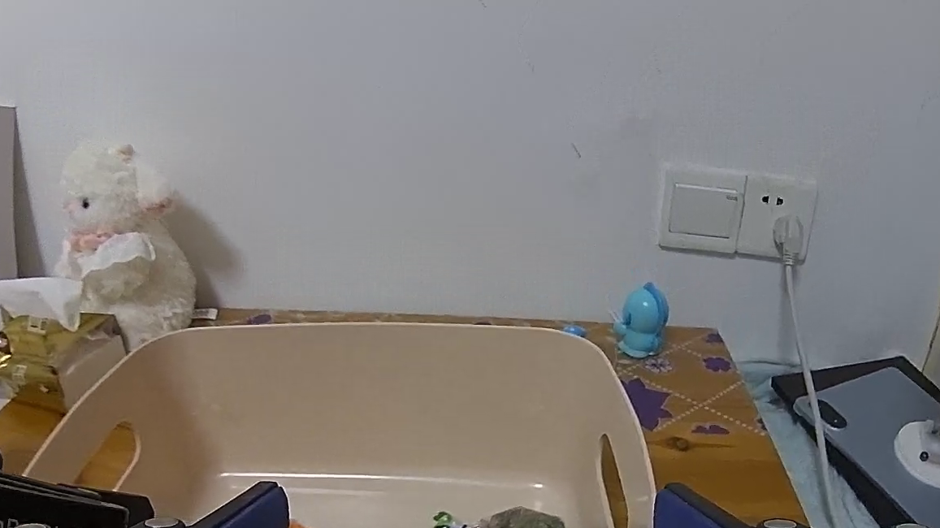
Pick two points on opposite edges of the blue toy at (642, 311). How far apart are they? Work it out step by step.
Actual size ≈ 7.5 cm
Edges: (633, 357), (648, 282)
Size in pixels = √((648 − 633)² + (357 − 282)²) = 76 px
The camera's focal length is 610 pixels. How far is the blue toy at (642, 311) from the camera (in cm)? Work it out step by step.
Distance from the camera = focal length × actual size / size in pixels = 610 × 7.5 / 76 = 60.2 cm
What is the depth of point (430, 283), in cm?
65.5
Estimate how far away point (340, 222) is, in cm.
62.9
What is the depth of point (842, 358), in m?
0.652
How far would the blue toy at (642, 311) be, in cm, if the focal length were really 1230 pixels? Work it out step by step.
Distance from the camera = focal length × actual size / size in pixels = 1230 × 7.5 / 76 = 121.4 cm
